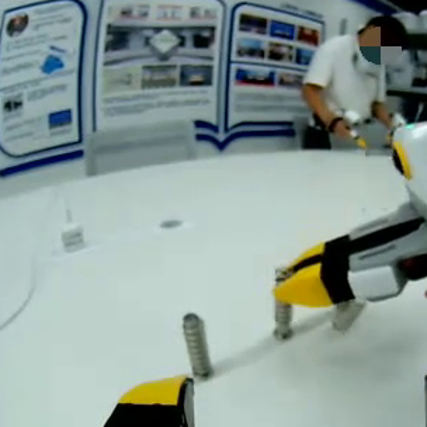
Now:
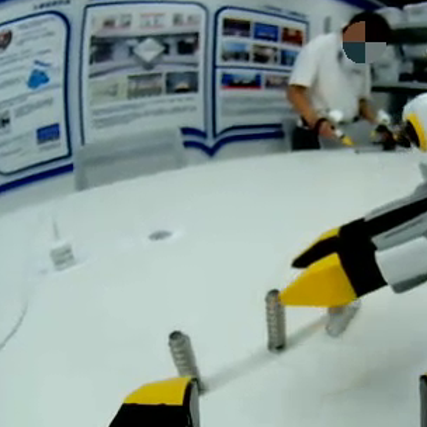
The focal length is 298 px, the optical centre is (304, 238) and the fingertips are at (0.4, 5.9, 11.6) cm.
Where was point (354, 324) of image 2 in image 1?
[358, 320]
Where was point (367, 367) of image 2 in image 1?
[369, 362]
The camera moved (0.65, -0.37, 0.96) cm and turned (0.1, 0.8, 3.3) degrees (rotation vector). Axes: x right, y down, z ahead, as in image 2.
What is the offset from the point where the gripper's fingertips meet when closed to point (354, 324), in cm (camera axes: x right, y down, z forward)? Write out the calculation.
Same point in image 1: (358, 320)
Lens distortion: small
Without the rotation = (358, 320) rotated by (-0.1, -0.8, -3.3) degrees = (358, 317)
Shift in y = 317 - 324 = -7 px, too small to triangulate
Depth by eye ~ 27.8 cm
Right of the camera ~ 4.8 cm
Down from the camera ~ 8.3 cm
Offset = (right, down, depth) - fingertips = (4.8, 8.3, 27.8) - (0.4, 5.9, 11.6) = (4.4, 2.4, 16.2) cm
Between the fingers? no
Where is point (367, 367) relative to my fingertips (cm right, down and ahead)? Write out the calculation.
Same point in image 1: (369, 362)
Lens distortion: too large to triangulate
Depth by eye ~ 22.6 cm
Right of the camera ~ 5.2 cm
Down from the camera ~ 10.6 cm
Offset = (right, down, depth) - fingertips = (5.2, 10.6, 22.6) - (0.4, 5.9, 11.6) = (4.8, 4.7, 11.0) cm
Between the fingers? no
